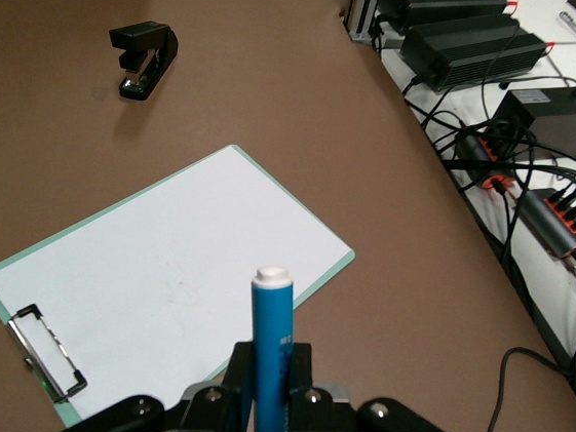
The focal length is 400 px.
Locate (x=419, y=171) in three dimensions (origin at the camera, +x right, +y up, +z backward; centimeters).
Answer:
(18.2, 6.1, -54.4)

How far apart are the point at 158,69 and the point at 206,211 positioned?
26.5 centimetres

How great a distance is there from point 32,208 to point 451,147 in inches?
21.73

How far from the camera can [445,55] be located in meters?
0.638

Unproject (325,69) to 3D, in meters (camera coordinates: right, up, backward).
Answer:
(0.063, 0.244, -0.662)

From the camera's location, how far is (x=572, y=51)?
83.2cm

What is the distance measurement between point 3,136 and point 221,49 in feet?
1.111

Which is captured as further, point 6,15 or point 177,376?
point 6,15

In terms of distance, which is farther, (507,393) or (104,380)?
(507,393)

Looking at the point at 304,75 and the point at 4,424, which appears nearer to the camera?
the point at 4,424

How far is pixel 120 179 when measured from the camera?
1.552ft

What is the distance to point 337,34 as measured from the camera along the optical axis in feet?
2.410

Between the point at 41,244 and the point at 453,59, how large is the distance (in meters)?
0.633

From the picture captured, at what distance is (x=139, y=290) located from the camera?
1.280 feet

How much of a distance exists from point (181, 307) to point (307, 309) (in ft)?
0.407

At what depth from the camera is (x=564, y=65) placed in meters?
0.793

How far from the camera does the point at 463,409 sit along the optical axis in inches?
14.12

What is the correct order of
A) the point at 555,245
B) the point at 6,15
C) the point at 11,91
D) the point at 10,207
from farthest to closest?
the point at 6,15 > the point at 11,91 > the point at 555,245 > the point at 10,207

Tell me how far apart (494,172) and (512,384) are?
0.276 meters

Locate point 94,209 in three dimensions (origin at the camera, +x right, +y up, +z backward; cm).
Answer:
(-21.2, 0.7, -44.3)

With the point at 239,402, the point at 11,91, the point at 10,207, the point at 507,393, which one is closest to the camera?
the point at 239,402

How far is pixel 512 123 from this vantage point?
516 millimetres

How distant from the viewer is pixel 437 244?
1.547 ft
